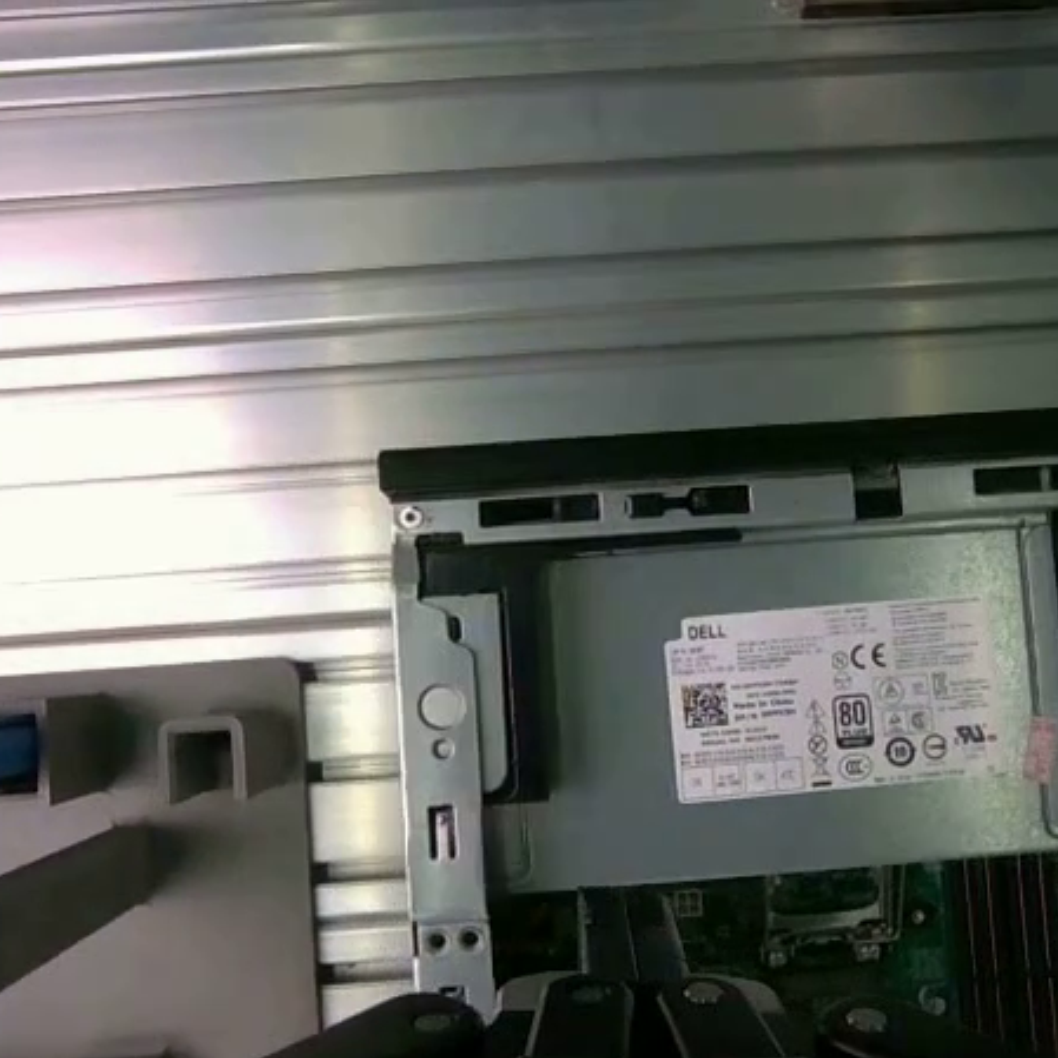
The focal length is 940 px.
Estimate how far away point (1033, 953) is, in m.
0.345
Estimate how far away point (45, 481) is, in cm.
37.6
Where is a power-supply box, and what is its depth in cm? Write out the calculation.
Pixel: (802, 691)
Opposite edges: (755, 538), (783, 871)
Span in pixels = √((783 − 755)² + (871 − 538)²) = 334 px
Actual span ≈ 7.7 cm
Depth = focal length × actual span ÷ span in pixels = 940 × 7.7 ÷ 334 = 21.7 cm
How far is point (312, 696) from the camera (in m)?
0.372
